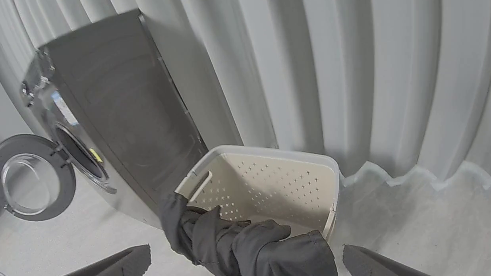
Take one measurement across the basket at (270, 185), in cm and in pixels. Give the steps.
Actual size ≈ 41.0 cm
Edges: (192, 170), (337, 199)
Size in pixels = √((337 − 192)² + (199 − 170)²) = 148 px
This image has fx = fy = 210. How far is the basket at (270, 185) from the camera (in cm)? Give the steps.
Distance from the camera = focal length × actual size / size in pixels = 210 × 41.0 / 148 = 58.2 cm
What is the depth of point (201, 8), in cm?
57.1
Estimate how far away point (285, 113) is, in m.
0.721
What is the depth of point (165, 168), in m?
0.770
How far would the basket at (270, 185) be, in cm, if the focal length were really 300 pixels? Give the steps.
Distance from the camera = focal length × actual size / size in pixels = 300 × 41.0 / 148 = 83.1 cm
